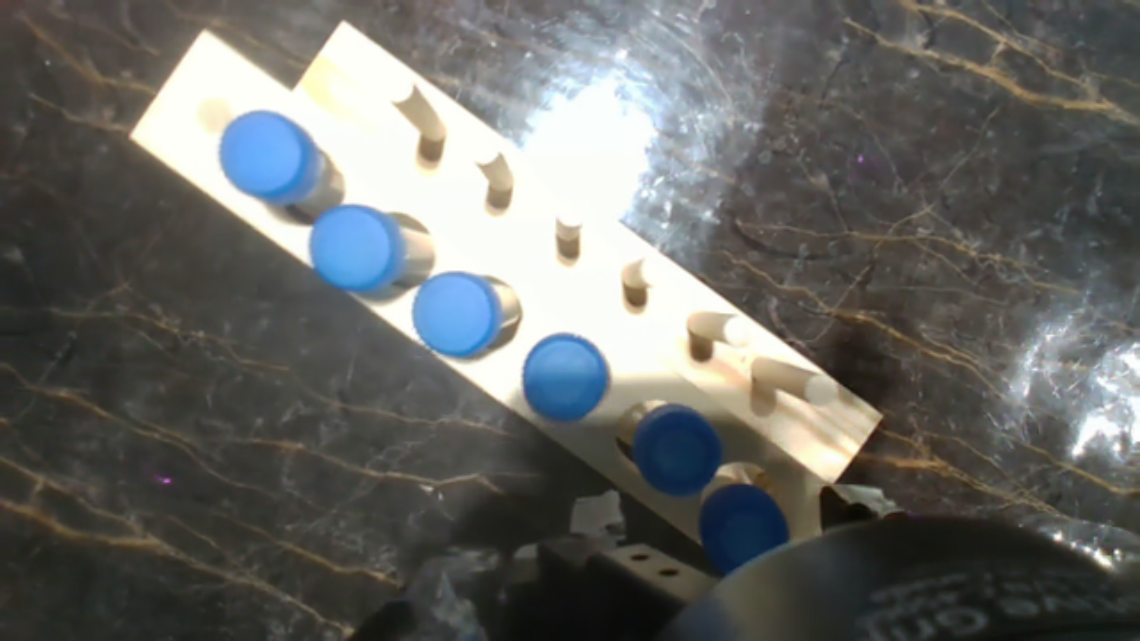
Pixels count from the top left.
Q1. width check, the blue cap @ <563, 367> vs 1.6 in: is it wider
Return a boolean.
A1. false

